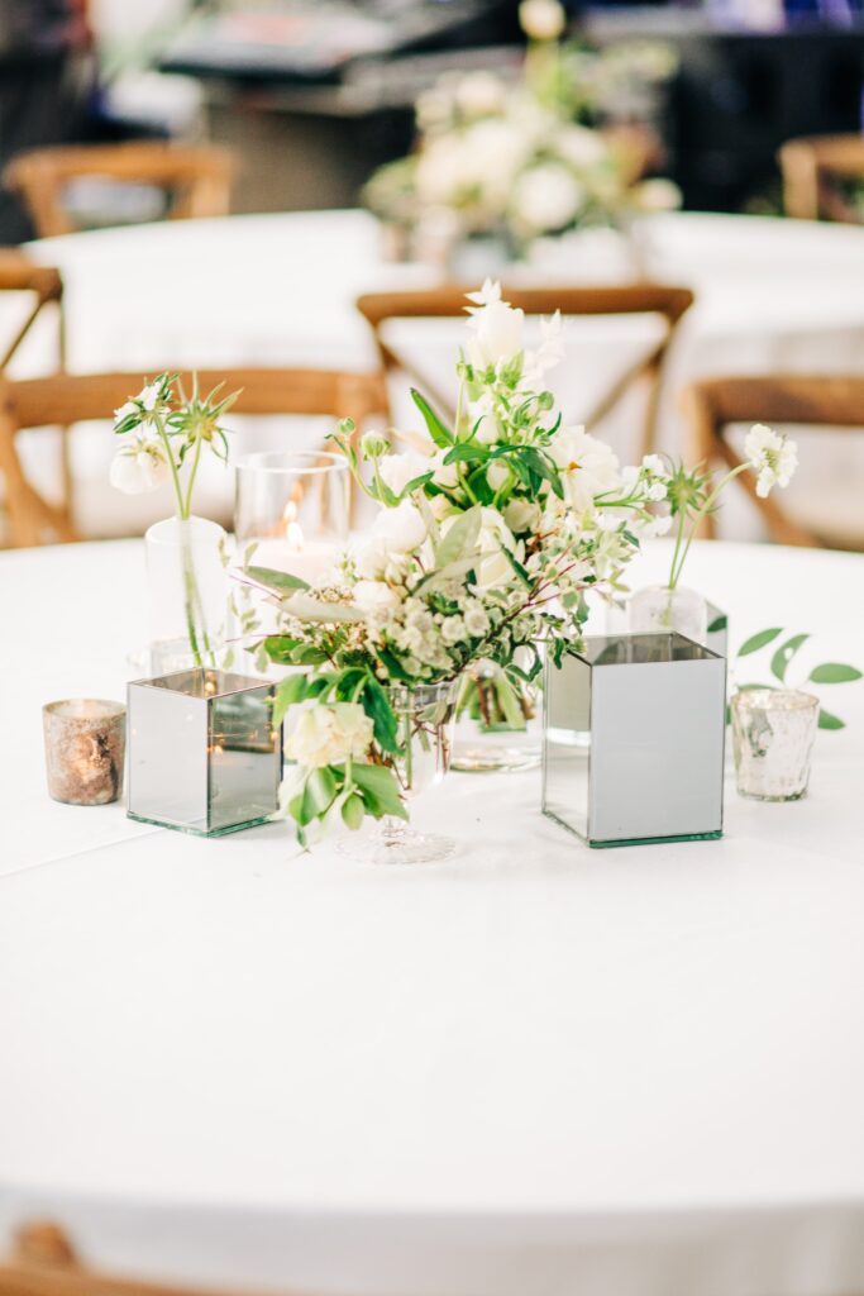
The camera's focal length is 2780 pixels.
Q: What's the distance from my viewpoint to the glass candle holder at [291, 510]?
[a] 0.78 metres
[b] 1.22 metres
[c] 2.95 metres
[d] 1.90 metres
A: d
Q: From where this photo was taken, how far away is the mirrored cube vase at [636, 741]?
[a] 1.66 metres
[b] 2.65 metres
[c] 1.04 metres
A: a
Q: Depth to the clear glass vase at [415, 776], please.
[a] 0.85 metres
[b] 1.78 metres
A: b
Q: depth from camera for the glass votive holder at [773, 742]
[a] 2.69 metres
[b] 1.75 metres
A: b
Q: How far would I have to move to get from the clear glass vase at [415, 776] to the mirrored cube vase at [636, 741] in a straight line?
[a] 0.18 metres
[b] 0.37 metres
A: a
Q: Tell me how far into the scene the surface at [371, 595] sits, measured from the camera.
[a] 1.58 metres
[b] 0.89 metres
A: a
